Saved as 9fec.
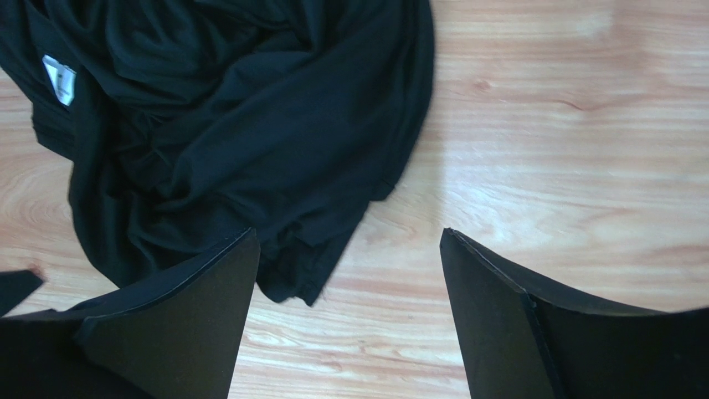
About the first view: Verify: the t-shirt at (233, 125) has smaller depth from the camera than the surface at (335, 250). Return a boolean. true
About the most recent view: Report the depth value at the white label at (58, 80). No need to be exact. around 225 mm
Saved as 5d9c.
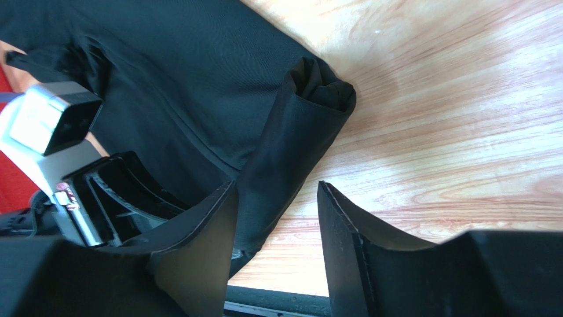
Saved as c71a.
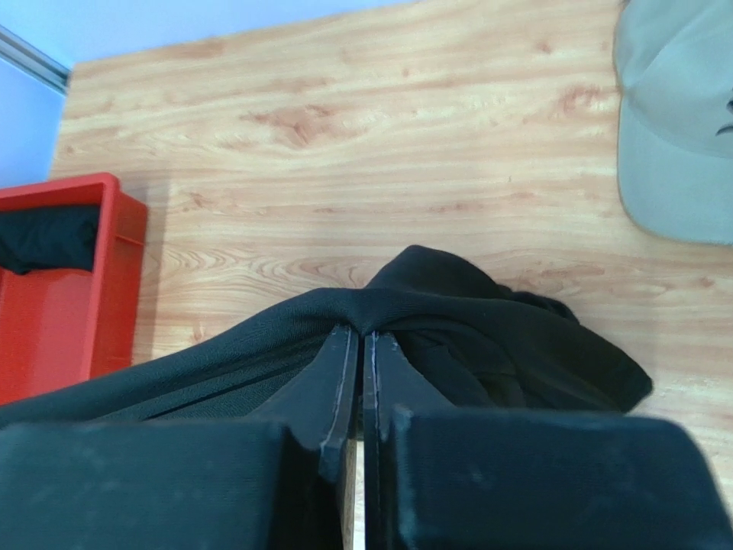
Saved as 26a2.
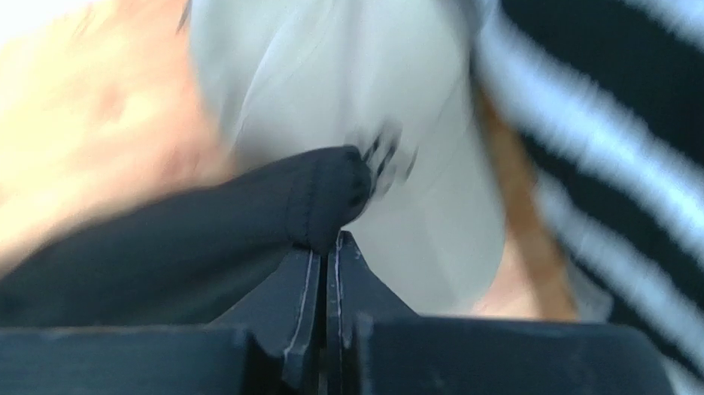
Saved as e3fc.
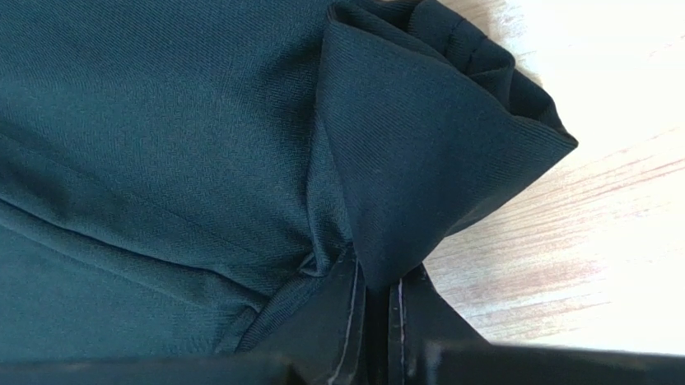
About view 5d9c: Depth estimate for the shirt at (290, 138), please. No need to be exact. around 161 mm
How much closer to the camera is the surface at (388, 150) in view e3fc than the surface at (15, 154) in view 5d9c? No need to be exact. 67 mm
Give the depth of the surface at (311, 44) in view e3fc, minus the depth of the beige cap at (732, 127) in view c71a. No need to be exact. -255 mm
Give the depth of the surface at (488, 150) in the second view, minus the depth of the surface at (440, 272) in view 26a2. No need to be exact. -170 mm
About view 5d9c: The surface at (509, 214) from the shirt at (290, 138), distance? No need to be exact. around 119 mm
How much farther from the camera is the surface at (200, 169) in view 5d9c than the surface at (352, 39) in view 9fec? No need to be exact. 81 mm
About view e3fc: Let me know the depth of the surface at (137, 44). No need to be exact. around 138 mm
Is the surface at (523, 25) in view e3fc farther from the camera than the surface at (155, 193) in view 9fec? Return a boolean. false
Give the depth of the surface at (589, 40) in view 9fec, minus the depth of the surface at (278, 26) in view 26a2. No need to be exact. -92 mm
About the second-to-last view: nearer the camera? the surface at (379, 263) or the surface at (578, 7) the surface at (578, 7)
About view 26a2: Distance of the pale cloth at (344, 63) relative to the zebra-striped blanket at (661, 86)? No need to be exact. around 157 mm
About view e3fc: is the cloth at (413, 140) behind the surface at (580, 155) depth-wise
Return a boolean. false
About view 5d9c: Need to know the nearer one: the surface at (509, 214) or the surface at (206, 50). the surface at (509, 214)
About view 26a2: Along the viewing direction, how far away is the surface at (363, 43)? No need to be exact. around 275 mm
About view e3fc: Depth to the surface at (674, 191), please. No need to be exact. around 129 mm
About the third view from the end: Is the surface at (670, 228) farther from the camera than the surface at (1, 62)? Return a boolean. false
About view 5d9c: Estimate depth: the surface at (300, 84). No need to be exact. around 157 mm
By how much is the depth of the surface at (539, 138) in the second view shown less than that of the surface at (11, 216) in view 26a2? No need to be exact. 209 mm
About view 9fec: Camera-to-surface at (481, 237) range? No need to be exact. around 234 mm
